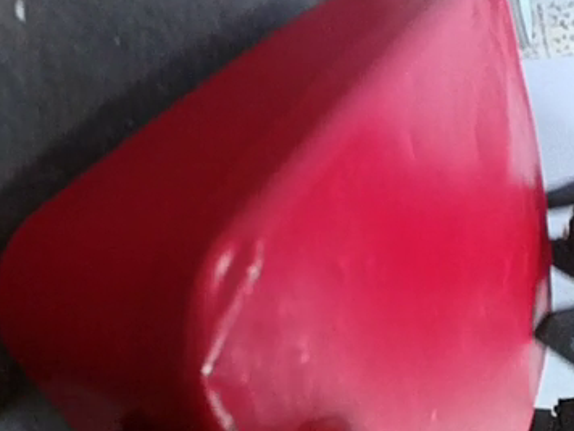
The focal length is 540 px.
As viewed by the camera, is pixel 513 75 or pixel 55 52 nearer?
pixel 55 52

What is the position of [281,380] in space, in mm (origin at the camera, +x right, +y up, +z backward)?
(-1, -24, -77)

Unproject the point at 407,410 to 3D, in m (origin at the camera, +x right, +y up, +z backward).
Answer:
(0.026, -0.042, -0.110)

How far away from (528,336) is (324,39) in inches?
5.51

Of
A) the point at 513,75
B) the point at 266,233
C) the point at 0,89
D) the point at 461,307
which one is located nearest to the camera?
the point at 266,233

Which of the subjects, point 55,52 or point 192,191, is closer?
point 192,191

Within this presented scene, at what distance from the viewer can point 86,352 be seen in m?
0.078

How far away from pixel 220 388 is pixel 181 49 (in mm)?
107

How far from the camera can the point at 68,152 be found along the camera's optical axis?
0.115m

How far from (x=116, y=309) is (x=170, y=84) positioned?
8.5 cm

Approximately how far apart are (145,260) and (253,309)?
1.7cm

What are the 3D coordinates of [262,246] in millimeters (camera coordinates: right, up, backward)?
(-3, -4, -74)

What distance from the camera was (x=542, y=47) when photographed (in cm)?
55.7

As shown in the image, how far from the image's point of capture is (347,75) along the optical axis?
0.107 meters

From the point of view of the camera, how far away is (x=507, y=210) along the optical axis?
169mm

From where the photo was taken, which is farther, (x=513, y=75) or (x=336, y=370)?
(x=513, y=75)

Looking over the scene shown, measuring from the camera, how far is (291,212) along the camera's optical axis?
0.079 metres

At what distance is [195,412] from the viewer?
0.067 m

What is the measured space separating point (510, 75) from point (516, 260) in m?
0.065

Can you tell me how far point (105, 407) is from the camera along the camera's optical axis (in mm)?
84

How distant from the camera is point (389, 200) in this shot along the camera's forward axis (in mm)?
103

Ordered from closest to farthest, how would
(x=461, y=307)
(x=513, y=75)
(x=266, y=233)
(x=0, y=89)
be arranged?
(x=266, y=233)
(x=0, y=89)
(x=461, y=307)
(x=513, y=75)

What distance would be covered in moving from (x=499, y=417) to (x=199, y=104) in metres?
0.141
